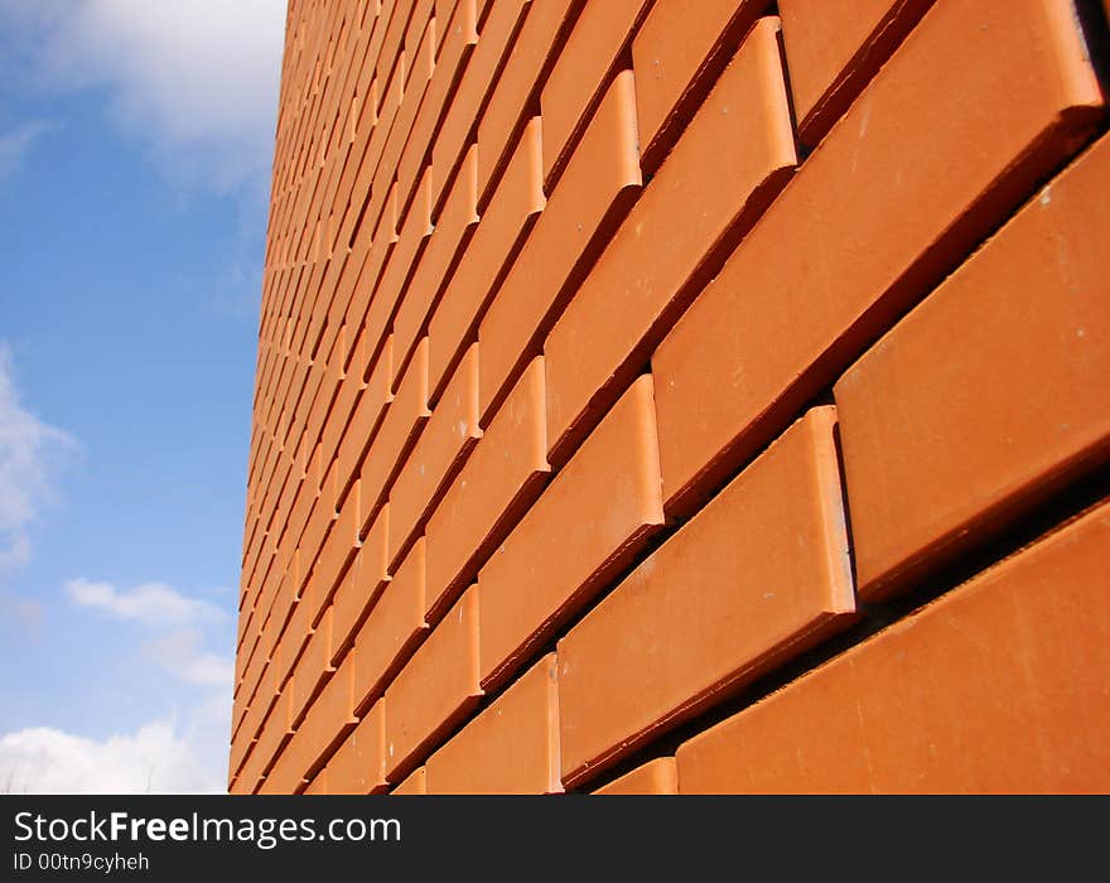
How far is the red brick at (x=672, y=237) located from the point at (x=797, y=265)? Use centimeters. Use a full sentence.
Going straight from the red brick at (x=672, y=237) to the point at (x=797, y=265) covers 10.0 centimeters.
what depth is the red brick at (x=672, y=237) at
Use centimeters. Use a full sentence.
The red brick at (x=672, y=237) has a depth from the camera of 70.5 centimeters.
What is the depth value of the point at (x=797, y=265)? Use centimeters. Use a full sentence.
The estimated depth of the point at (x=797, y=265) from the camera is 61.5 centimeters.
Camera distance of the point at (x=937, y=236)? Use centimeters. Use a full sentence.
From the viewpoint of this photo, the point at (x=937, y=236) is 55.4 centimeters away.
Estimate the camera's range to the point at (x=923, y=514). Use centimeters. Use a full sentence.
The point at (x=923, y=514) appears at a camera distance of 55.0 centimeters.
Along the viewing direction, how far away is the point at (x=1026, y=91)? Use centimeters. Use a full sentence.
The camera is separated from the point at (x=1026, y=91) by 53.2 centimeters.
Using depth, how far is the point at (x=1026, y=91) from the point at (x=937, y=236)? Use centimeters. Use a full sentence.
The segment joining the point at (x=1026, y=91) and the point at (x=937, y=236) has a length of 5.1 centimeters.
